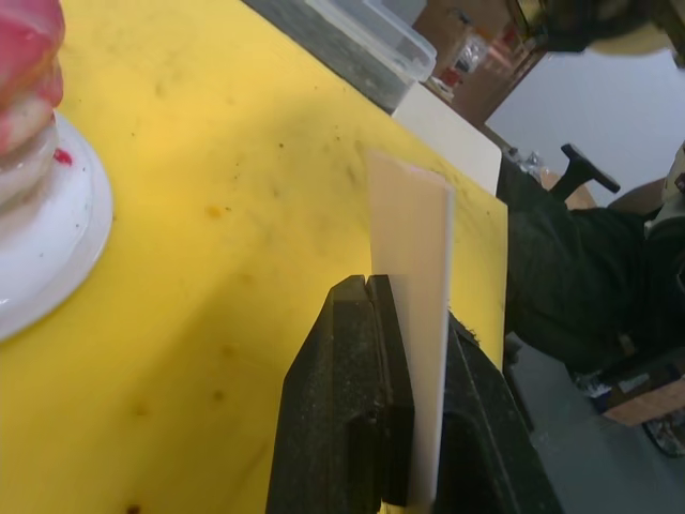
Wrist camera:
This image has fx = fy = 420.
Prompt: How far back from the lens is the spot at (228, 164)? Roughly is fine. Write numbers in words.
Response: one hundred ninety millimetres

Prompt: i need the depth for the spot at (130, 217)
Roughly is fine. Write numbers in words.
Response: one hundred forty-four millimetres

Prompt: How much farther away does the spot at (560, 316) sit than the spot at (101, 392)? Roughly is fine. Write numbers in words.
Response: eight hundred millimetres

Prompt: How far away from the viewer does the spot at (324, 317) sit? Roughly is fine. Write numbers in words.
Response: seventy-six millimetres

